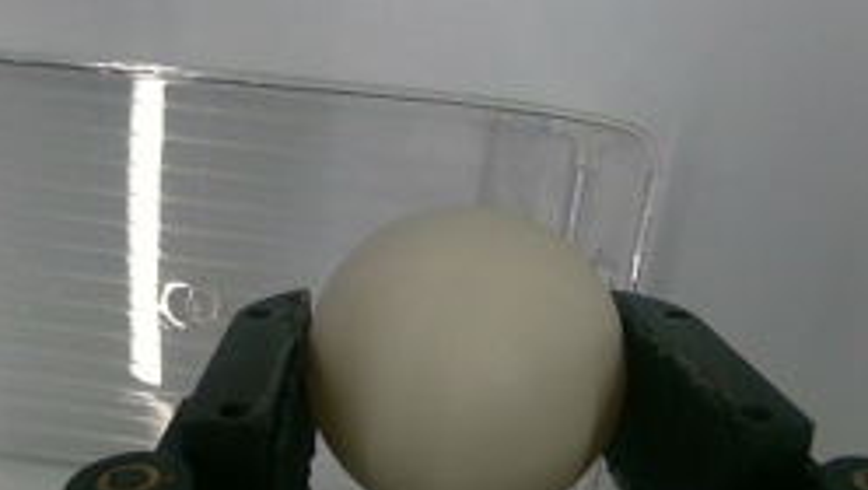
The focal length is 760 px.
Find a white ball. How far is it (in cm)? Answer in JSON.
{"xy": [467, 337], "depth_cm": 7.5}
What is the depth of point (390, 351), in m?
0.077
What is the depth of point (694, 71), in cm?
24.2
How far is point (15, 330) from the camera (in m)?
0.282
